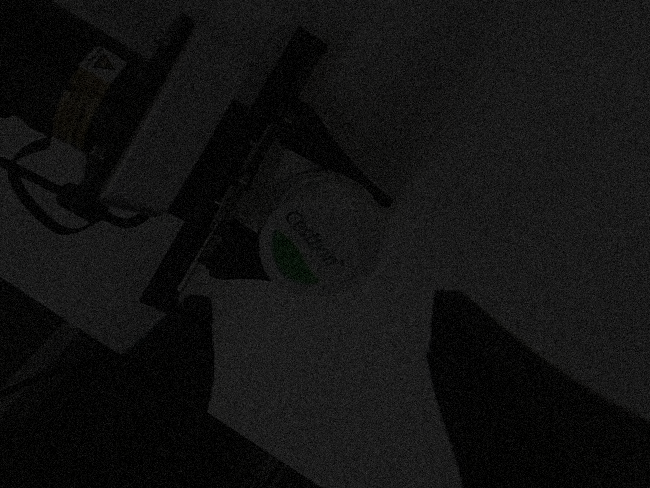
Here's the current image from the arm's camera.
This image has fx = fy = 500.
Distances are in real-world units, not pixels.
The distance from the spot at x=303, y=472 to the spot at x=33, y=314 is 43.1 inches.
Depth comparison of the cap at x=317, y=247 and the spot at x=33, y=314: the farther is the spot at x=33, y=314.
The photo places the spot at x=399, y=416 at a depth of 13.0 inches.
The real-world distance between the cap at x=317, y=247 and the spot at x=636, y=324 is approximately 10.0 inches.
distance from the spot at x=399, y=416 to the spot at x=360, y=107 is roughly 7.9 inches
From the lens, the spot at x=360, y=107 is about 12.0 inches away.
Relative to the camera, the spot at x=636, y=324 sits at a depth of 12.0 inches.
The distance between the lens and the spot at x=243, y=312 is 13.0 inches.
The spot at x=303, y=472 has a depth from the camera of 13.5 inches.
